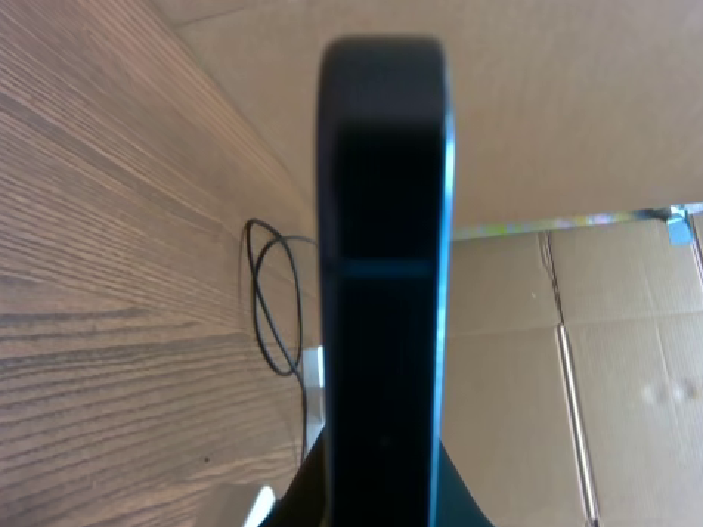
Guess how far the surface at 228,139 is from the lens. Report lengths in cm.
The surface at 228,139 has a depth from the camera of 52.6 centimetres.
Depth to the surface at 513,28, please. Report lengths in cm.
Judging by eye, the surface at 513,28 is 46.8 centimetres from the camera.
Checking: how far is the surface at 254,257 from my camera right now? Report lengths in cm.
The estimated depth of the surface at 254,257 from the camera is 55.7 centimetres.
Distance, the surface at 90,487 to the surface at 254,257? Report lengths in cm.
The surface at 90,487 and the surface at 254,257 are 31.1 centimetres apart.
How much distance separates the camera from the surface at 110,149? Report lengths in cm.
The surface at 110,149 lies at roughly 33.3 centimetres from the camera.
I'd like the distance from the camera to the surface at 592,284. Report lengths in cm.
The z-distance from the camera to the surface at 592,284 is 99.0 centimetres.
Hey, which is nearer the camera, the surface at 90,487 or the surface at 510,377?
Checking the surface at 90,487 against the surface at 510,377, the one with less depth is the surface at 90,487.
